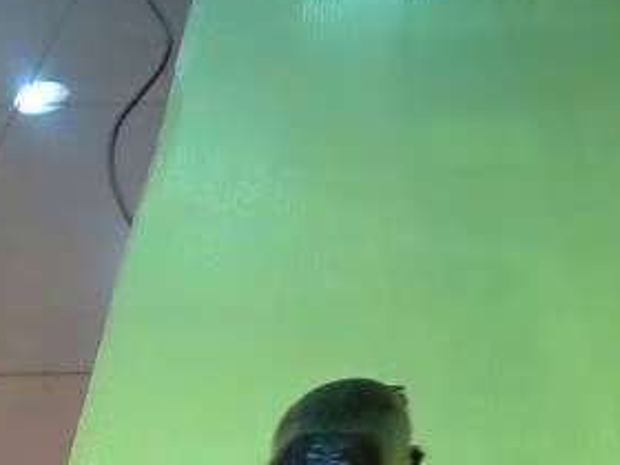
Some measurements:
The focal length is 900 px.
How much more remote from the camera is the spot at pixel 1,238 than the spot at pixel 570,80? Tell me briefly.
It's 771 mm deeper.
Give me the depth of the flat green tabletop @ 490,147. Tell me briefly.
337 mm.
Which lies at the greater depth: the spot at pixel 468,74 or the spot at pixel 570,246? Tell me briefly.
The spot at pixel 468,74 is the more distant one.
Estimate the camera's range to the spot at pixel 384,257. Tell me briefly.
It's about 292 mm away.
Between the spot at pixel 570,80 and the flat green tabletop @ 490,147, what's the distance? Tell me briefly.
~62 mm
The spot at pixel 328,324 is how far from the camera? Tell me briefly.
Its depth is about 270 mm.
